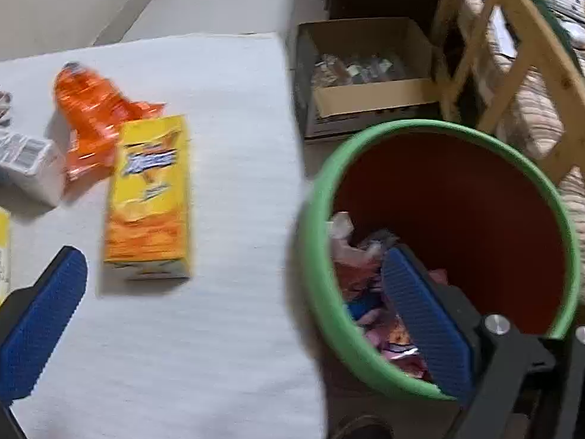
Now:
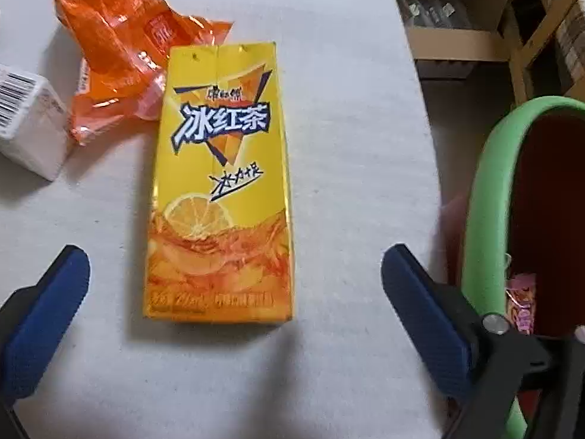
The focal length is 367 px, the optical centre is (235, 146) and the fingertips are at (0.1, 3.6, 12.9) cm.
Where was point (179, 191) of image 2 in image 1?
[125, 198]
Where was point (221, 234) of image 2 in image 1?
[146, 218]
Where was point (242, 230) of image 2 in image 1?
[157, 215]
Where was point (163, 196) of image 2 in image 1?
[117, 201]
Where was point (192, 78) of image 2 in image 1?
[135, 138]
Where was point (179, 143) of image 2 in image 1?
[126, 174]
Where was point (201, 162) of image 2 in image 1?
[137, 183]
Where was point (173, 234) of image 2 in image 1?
[120, 219]
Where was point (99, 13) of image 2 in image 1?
[81, 102]
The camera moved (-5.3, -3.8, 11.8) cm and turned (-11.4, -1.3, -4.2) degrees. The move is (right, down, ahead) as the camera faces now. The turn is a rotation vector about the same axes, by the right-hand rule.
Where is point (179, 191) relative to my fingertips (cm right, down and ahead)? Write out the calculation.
Match in image 1: (125, 198)
Lens distortion: small
Corrected for the turn = (125, 198) rotated by (11.4, 1.3, 4.2) degrees = (134, 117)
Shift in y = 117 - 191 = -74 px
Pixels from centre = 117 - 146 = -29 px
Depth = (focal length * move down - pixels from centre * move ahead) / shift = (367 * (-3.8) - (-29) * 11.8) / (-74) = (-1394.6 - (-342.2)) / (-74) = -1052.4 / (-74) = 14.2 cm
Right of the camera = (x - centre x) * depth / focal length = (179 - 235) * 14.2 / 367 = -2.2 cm
Down from the camera = (y - centre y) * depth / focal length = (191 - 146) * 14.2 / 367 = 1.7 cm
From the fingertips = (right, down, depth) - fingertips = (-2.2, 1.7, 14.2) - (0.1, 3.6, 12.9) = (-2.3, -1.9, 1.3) cm
If I closed now, would that point be between the fingertips? no
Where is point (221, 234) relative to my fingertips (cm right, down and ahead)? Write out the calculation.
Match in image 1: (146, 218)
Lens distortion: small
Corrected for the turn = (146, 218) rotated by (11.4, 1.3, 4.2) degrees = (154, 138)
Shift in y = 138 - 234 = -96 px
Pixels from centre = 138 - 146 = -8 px
Depth = (focal length * move down - pixels from centre * move ahead) / shift = (367 * (-3.8) - (-8) * 11.8) / (-96) = (-1394.6 - (-94.4)) / (-96) = -1300.2 / (-96) = 13.5 cm
Right of the camera = (x - centre x) * depth / focal length = (221 - 235) * 13.5 / 367 = -0.5 cm
Down from the camera = (y - centre y) * depth / focal length = (234 - 146) * 13.5 / 367 = 3.2 cm
From the fingertips = (right, down, depth) - fingertips = (-0.5, 3.2, 13.5) - (0.1, 3.6, 12.9) = (-0.6, -0.4, 0.6) cm
If I closed now, would that point be between the fingertips? maybe
